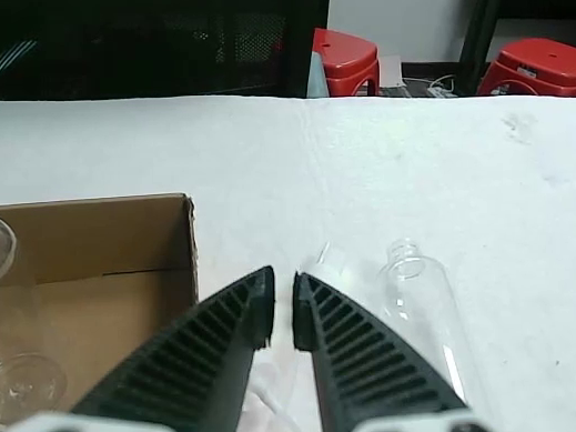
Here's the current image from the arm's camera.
Tell me how far into the scene the spot at pixel (352, 271) sits, measured from the camera. Use centimetres. No need to be exact. Tell me briefly.
About 29 centimetres from the camera.
Does the spot at pixel (232, 17) or the spot at pixel (288, 174) sit farther from the camera? Tell me briefly.
Looks like the spot at pixel (232, 17).
Depth-wise, which is further back, the spot at pixel (487, 28) or the spot at pixel (28, 388)? Tell me briefly.
I'd go with the spot at pixel (487, 28).
From this vantage point, how far off is the spot at pixel (341, 373)? Use centimetres. No need to be exact. Tell me briefly.
Estimated at 9 centimetres.
Report the depth value at the spot at pixel (264, 99). Use centimetres. No need to be exact. Tell me briefly.
I'd say 46 centimetres.
Using depth, how far is the spot at pixel (232, 17) from the spot at pixel (341, 373)? Use centimetres. No need to be exact. Tell me briefly.
Roughly 52 centimetres.
